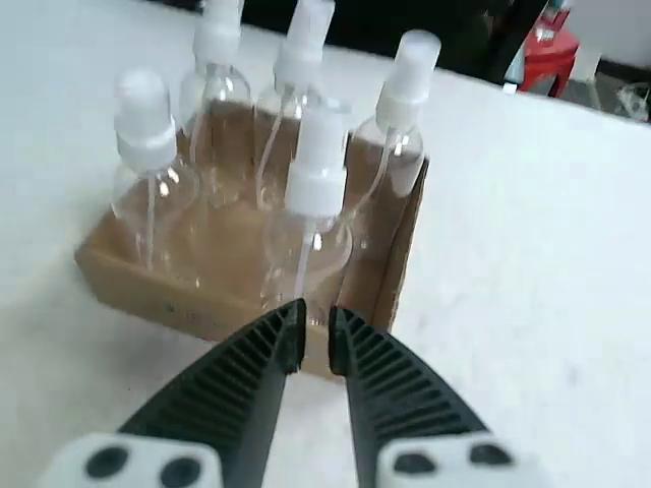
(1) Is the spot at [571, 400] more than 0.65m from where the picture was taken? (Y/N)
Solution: N.
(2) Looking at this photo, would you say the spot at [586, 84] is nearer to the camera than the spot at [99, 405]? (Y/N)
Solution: N.
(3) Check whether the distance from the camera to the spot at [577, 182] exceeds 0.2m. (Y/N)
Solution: Y.
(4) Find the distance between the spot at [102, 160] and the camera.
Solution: 0.35m.
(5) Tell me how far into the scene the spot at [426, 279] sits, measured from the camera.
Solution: 0.33m.
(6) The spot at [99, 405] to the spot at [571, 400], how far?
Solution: 0.27m.
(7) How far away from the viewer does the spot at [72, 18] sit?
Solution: 0.45m.
